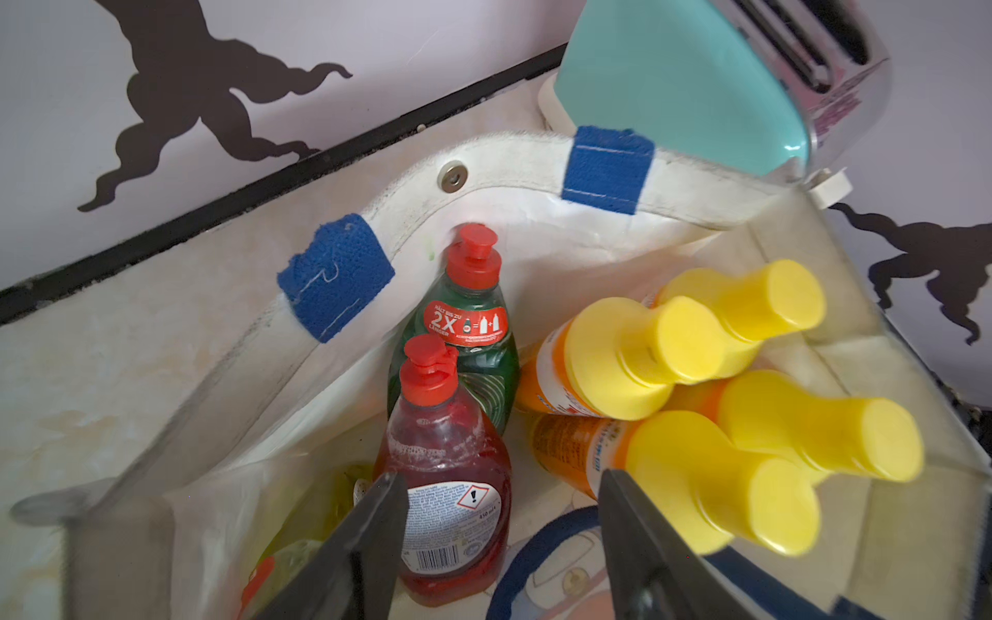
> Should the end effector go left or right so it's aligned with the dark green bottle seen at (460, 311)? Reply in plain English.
From the hand's current position, the dark green bottle seen at (460, 311) is to the left.
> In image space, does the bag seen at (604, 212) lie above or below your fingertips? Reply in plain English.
In the frame, the bag seen at (604, 212) is above the fingertips.
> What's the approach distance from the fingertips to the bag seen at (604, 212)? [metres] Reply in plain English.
The axial distance from the jaws to the bag seen at (604, 212) is 0.120 m.
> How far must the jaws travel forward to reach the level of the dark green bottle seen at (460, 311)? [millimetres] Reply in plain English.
The remaining forward travel before the fingers are even with the dark green bottle seen at (460, 311) is 111 mm.
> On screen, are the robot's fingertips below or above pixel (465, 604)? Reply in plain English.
The robot's fingertips appear above pixel (465, 604) in the photo.
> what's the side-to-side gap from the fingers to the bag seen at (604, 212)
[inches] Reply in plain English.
To line the gripper up with the bag seen at (604, 212), it needs to move 2.2 in right.
